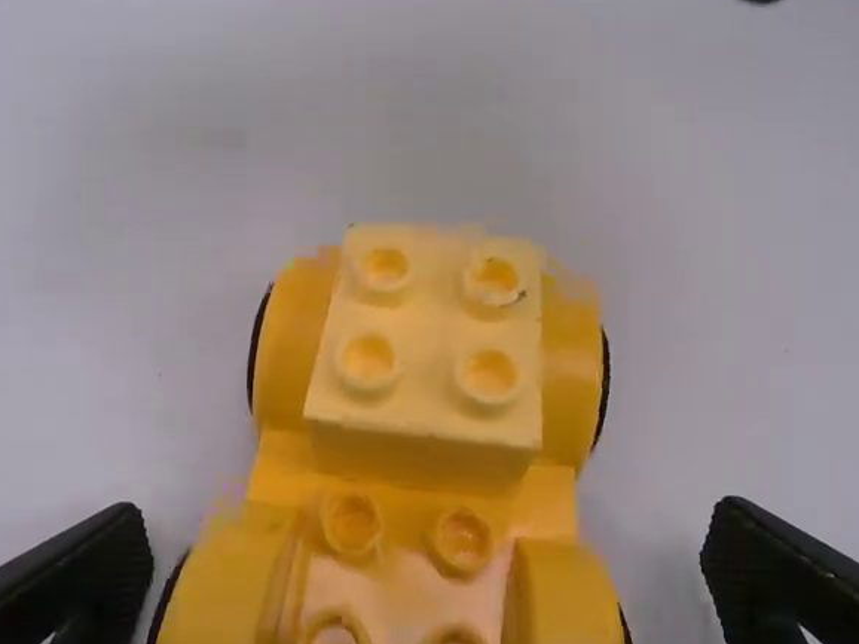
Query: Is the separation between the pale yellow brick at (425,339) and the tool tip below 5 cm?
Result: Yep.
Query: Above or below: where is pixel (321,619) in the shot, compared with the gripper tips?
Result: Below.
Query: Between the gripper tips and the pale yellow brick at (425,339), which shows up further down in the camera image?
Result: The gripper tips.
